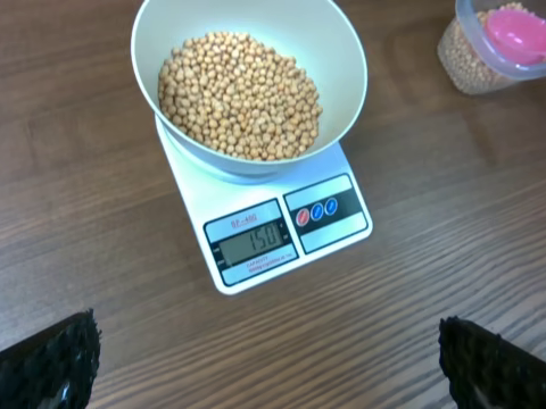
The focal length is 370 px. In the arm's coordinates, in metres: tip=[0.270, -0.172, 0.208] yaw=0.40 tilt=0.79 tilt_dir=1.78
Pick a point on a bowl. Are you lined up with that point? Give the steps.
Bowl: pixel (348, 71)
Going straight down, the gripper lands at: (225, 326)
Offset right in the picture ≈ 0.081 m
Offset up in the picture ≈ 0.196 m
Picture right, in the arm's axes = (cos(yaw), sin(yaw)) = (cos(0.40), sin(0.40)) = (0.921, 0.389)
Picture up, in the arm's axes = (-sin(yaw), cos(yaw)) = (-0.389, 0.921)
Move = offset right * picture right + offset up * picture up = 0.081 * (0.921, 0.389) + 0.196 * (-0.389, 0.921) = (-0.002, 0.212) m
Goal = tip + move = (0.270, -0.172) + (-0.002, 0.212) = (0.268, 0.040) m
Length of the move = sqrt((-0.002)^2 + 0.212^2) = 0.212 m
Lined up (within 0.02 m)? 0.212 >= 0.02, so no
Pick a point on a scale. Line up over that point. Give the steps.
Scale: pixel (345, 231)
Going straight down, the gripper lands at: (225, 326)
Offset right in the picture ≈ 0.101 m
Offset up in the picture ≈ 0.083 m
Picture right, in the arm's axes = (cos(yaw), sin(yaw)) = (cos(0.40), sin(0.40)) = (0.921, 0.389)
Picture up, in the arm's axes = (-sin(yaw), cos(yaw)) = (-0.389, 0.921)
Move = offset right * picture right + offset up * picture up = 0.101 * (0.921, 0.389) + 0.083 * (-0.389, 0.921) = (0.061, 0.116) m
Goal = tip + move = (0.270, -0.172) + (0.061, 0.116) = (0.331, -0.056) m
Length of the move = sqrt(0.061^2 + 0.116^2) = 0.131 m
Lined up already (within 0.02 m)? 0.131 >= 0.02, so no
